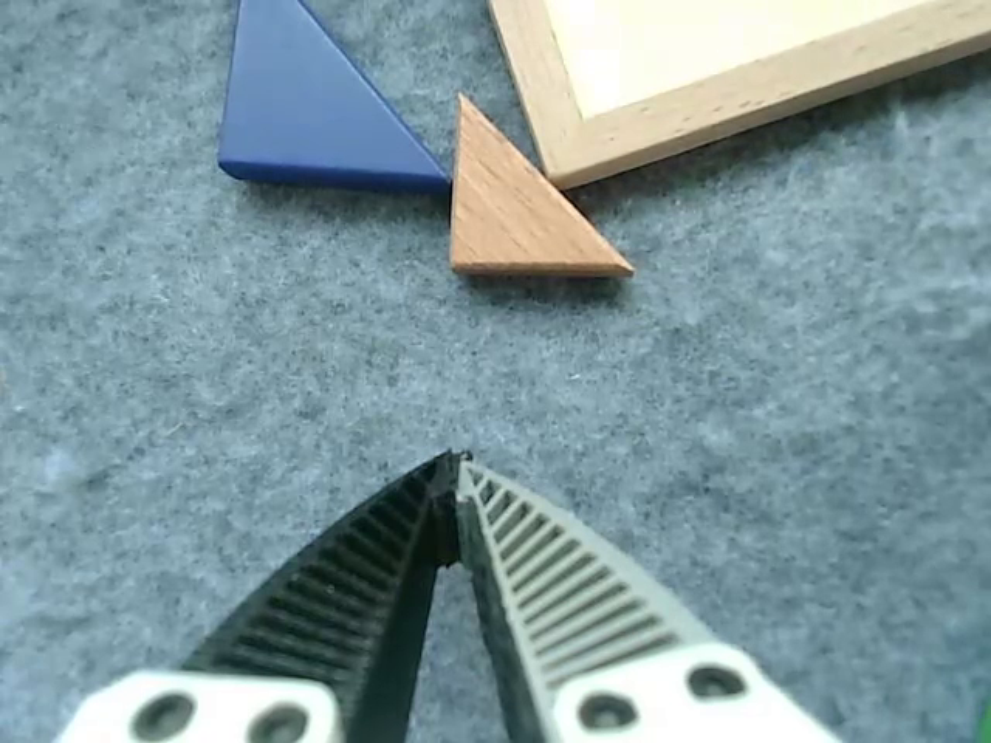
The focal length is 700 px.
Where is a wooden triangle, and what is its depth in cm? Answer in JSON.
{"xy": [511, 217], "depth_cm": 13.0}
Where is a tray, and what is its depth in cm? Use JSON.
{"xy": [728, 70], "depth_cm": 12.8}
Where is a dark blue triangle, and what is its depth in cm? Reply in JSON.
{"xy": [312, 109], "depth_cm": 13.7}
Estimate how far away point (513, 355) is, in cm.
13.7
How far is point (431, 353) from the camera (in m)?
0.139
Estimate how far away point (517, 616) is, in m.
0.088
